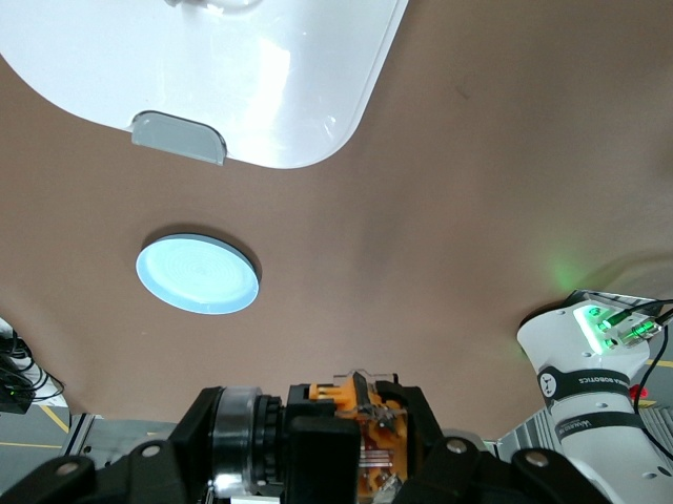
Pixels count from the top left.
Prompt: Pick the nearer of the point at (542, 240) and the point at (496, 86).
Response: The point at (496, 86).

Prompt: Give me the range from the camera to the point at (139, 358). (Unit: metres)
Response: Approximately 0.86 m.

Prompt: Of the point at (197, 370) and the point at (280, 155), is the latter farther from the camera?
Response: No.

Prompt: Estimate the real-world distance between the point at (280, 155) and the point at (197, 370). (Unit: metres)
Response: Approximately 0.73 m.

Prompt: Compare the depth of the point at (258, 244) and the point at (328, 37). Which is farther?
Response: The point at (258, 244).

